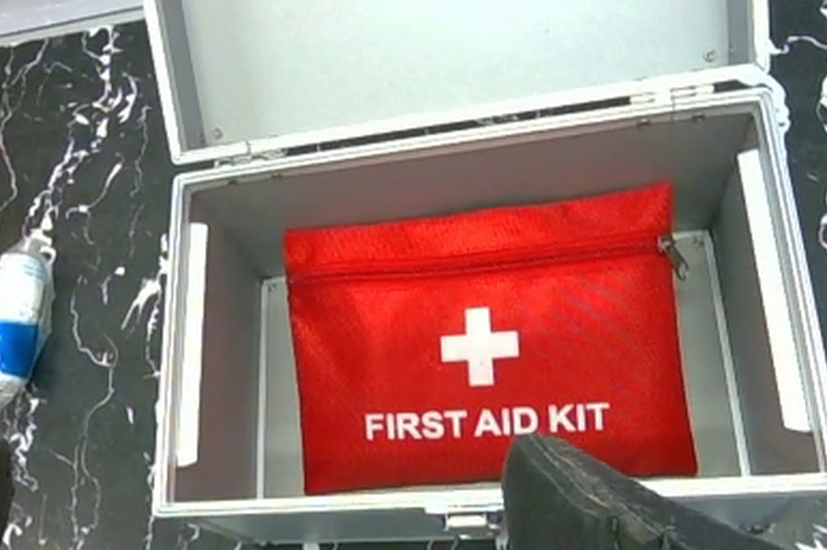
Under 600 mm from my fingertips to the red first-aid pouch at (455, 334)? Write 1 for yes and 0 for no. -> 1
